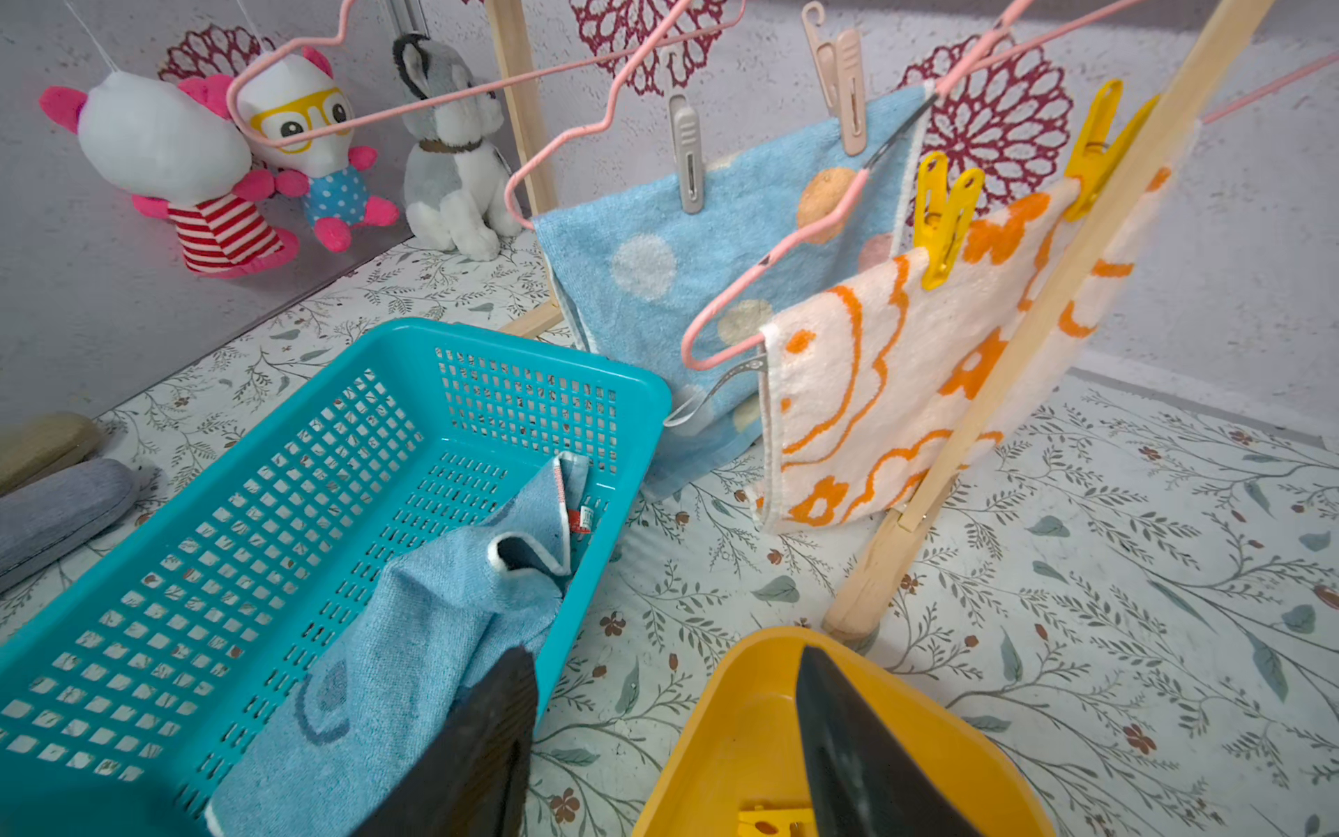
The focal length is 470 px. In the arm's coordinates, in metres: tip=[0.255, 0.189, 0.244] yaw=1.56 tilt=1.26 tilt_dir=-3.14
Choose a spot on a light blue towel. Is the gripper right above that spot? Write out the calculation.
Light blue towel: at (653, 267)
Spot straight below the gripper: (688, 834)
Error right in the picture ≈ -0.012 m
Error up in the picture ≈ 0.249 m
Picture right, in the arm's axes = (cos(yaw), sin(yaw)) = (cos(1.56), sin(1.56)) = (0.011, 1.000)
Picture up, in the arm's axes = (-sin(yaw), cos(yaw)) = (-1.000, 0.011)
Move = error right · picture right + error up · picture up = -0.012 · (0.011, 1.000) + 0.249 · (-1.000, 0.011) = (-0.249, -0.009) m
Goal = tip + move = (0.255, 0.189) + (-0.249, -0.009) = (0.006, 0.180) m
Distance to move = √((-0.249)² + (-0.009)²) = 0.249 m
Lined up (within 0.02 m)? 0.249 ≥ 0.02, so no
